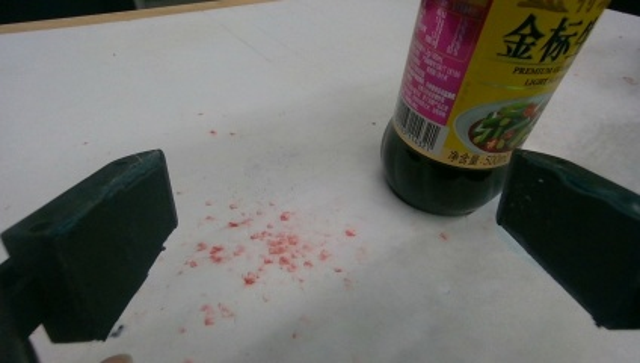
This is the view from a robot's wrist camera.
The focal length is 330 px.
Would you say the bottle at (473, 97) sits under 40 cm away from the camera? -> yes
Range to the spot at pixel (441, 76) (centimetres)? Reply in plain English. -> Along the camera's viewing axis, the spot at pixel (441, 76) is 15.4 cm out.
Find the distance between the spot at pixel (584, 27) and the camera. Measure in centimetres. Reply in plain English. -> From the lens, the spot at pixel (584, 27) is about 13.2 cm away.
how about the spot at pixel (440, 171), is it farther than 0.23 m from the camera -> no
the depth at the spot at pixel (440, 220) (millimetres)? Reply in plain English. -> In camera coordinates, the spot at pixel (440, 220) has a depth of 203 mm.
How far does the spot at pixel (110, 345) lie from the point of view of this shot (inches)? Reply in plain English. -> The distance between the lens and the spot at pixel (110, 345) is 5.2 in.
